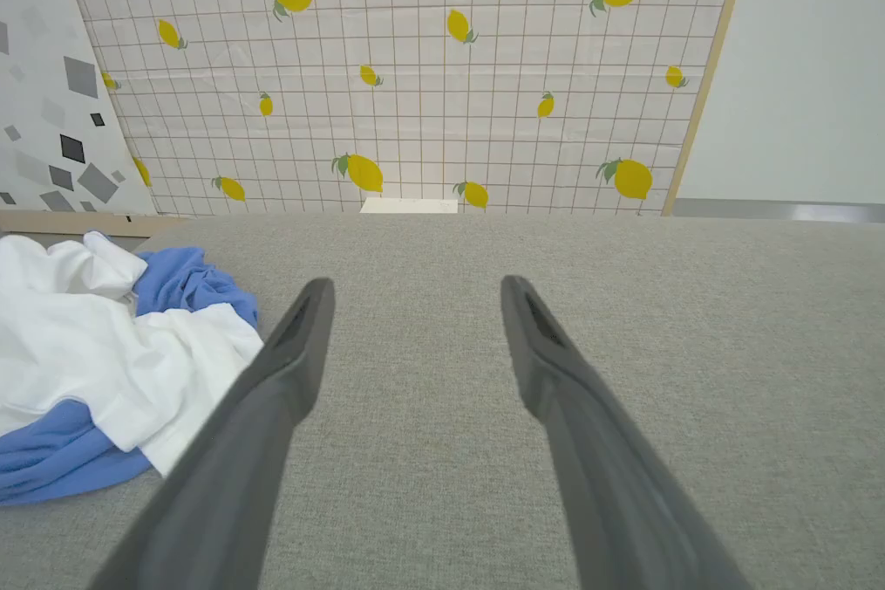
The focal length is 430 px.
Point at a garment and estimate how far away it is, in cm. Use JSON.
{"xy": [57, 460], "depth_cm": 21.4}
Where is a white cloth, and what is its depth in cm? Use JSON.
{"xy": [49, 342], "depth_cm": 24.0}
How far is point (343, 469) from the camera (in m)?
0.22
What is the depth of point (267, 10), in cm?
82.2
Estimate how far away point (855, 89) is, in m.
0.92
